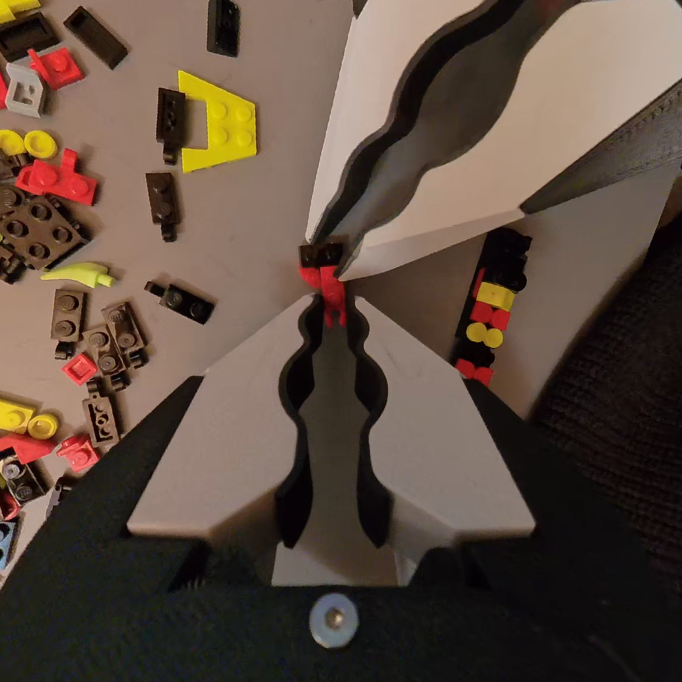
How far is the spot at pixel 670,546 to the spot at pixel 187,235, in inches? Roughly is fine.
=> 8 inches
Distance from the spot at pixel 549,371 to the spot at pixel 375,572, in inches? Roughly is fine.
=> 5 inches
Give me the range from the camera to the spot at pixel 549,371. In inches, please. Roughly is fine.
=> 7 inches
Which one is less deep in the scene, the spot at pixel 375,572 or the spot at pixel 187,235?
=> The spot at pixel 187,235
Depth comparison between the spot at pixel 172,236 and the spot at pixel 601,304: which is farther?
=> The spot at pixel 601,304
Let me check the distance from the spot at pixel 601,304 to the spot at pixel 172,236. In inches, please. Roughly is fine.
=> 7 inches
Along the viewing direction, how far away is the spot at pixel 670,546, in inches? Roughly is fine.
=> 6 inches
